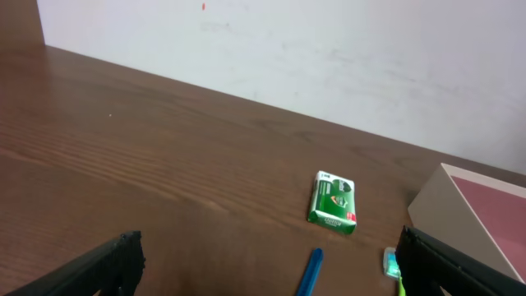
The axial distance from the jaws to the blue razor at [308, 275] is 4.5 in.
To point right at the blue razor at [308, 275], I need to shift 1.8 in right and 6.4 in down.
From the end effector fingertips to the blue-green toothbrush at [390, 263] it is 1.7 in.
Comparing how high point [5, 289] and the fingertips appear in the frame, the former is lower.
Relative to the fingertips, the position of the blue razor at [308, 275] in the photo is lower.
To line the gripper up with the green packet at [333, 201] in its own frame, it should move 3.5 in right and 5.5 in down.
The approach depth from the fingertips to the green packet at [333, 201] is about 8.2 in.
